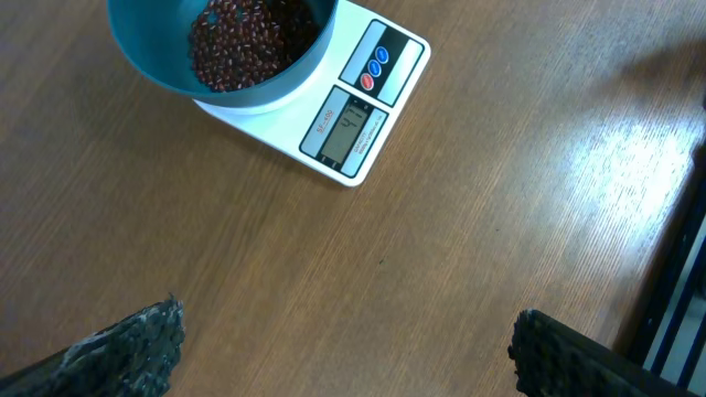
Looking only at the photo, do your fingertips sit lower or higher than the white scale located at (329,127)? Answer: lower
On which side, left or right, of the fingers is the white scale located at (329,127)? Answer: left
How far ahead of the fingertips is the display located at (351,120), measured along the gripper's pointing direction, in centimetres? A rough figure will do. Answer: 24 cm
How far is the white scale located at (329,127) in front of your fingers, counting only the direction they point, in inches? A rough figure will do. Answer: 9 in
